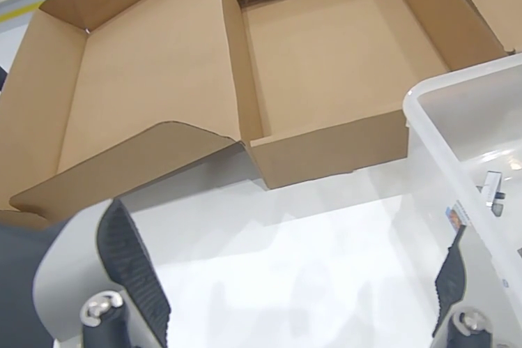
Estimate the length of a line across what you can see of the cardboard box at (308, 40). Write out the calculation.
Real size ≈ 45.4 cm
Opposite edges: (2, 92), (477, 13)
Size in pixels = √((477 − 2)² + (92 − 13)²) = 482 px
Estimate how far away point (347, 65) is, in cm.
35.7
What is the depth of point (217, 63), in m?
0.300
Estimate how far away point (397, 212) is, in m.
0.268
